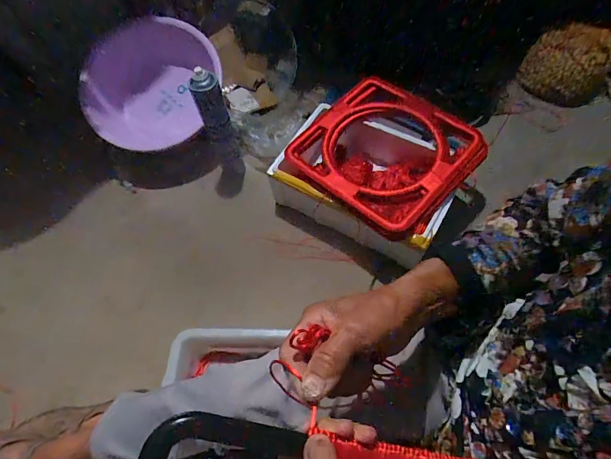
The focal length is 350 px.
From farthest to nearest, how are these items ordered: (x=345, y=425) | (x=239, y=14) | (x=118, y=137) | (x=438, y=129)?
(x=118, y=137) > (x=239, y=14) > (x=438, y=129) > (x=345, y=425)

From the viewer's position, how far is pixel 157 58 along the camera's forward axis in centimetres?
100.4

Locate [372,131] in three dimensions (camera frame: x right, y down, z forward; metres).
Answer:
(0.168, -0.243, 0.876)

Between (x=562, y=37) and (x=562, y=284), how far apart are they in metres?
0.836

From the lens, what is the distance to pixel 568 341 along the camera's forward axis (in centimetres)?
25.9

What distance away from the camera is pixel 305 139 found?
834 millimetres

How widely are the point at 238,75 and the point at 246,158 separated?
380 mm

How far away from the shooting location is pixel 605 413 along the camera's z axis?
224 millimetres

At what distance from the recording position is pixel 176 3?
95.9 cm

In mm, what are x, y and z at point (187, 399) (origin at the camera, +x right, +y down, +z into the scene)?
(-149, 214, 442)

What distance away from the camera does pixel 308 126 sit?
85.6 centimetres

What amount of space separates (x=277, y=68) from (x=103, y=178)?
610 mm

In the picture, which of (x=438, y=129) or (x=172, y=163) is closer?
(x=438, y=129)

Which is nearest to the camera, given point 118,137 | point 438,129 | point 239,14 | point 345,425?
point 345,425

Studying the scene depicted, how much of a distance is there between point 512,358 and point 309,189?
548mm

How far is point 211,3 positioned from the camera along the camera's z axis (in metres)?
0.909

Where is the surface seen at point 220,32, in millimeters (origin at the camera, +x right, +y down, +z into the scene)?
(-247, -574, 1024)

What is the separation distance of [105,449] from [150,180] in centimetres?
67.4

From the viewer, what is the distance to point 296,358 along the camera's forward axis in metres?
0.275

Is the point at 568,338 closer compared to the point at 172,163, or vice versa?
the point at 568,338

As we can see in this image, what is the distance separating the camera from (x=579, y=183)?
323mm

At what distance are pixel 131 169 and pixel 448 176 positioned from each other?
0.800 metres
